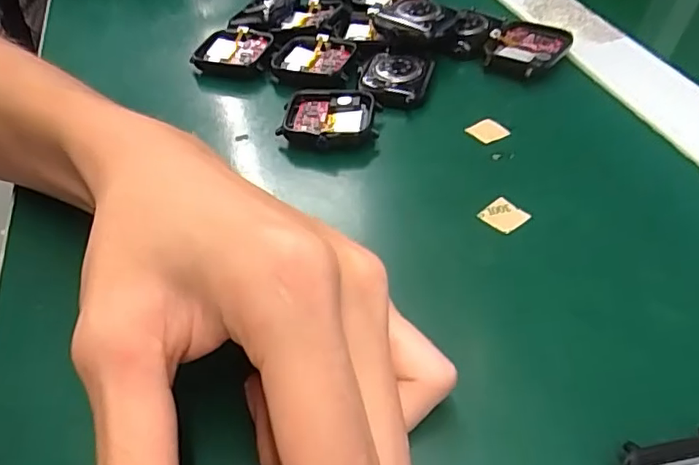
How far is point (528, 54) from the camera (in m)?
0.30
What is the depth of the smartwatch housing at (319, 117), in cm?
27.9
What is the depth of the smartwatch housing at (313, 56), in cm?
31.7
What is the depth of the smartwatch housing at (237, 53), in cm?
33.6
